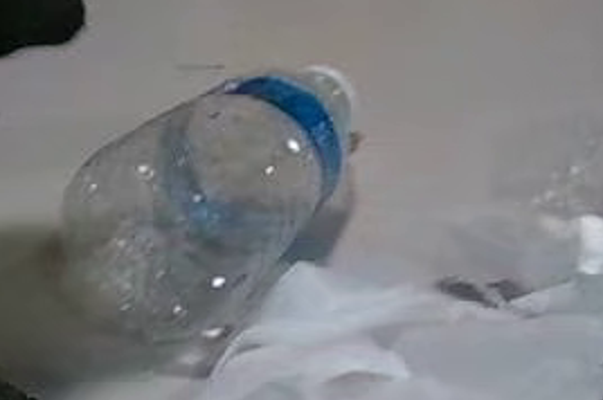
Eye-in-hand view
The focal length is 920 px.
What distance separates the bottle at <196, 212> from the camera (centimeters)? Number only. 23.7
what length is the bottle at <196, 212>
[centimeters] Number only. 9.3
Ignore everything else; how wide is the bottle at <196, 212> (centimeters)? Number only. 5.4
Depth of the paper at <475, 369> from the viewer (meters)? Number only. 0.204
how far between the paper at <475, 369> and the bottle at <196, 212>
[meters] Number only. 0.083
